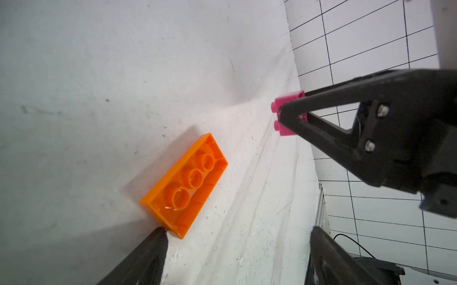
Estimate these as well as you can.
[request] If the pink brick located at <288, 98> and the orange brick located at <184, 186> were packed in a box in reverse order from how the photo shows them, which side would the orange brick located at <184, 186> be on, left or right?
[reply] right
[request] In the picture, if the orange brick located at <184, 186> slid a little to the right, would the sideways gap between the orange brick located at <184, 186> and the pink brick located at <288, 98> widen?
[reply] no
